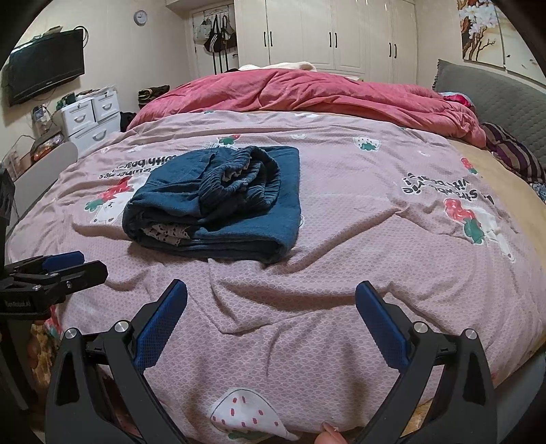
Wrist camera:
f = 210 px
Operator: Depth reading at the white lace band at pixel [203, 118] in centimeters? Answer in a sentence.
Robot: I can't answer that: there isn't a white lace band in the photo.
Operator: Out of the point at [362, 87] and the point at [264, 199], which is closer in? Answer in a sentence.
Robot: In the comparison between the point at [362, 87] and the point at [264, 199], the closer to the camera is the point at [264, 199].
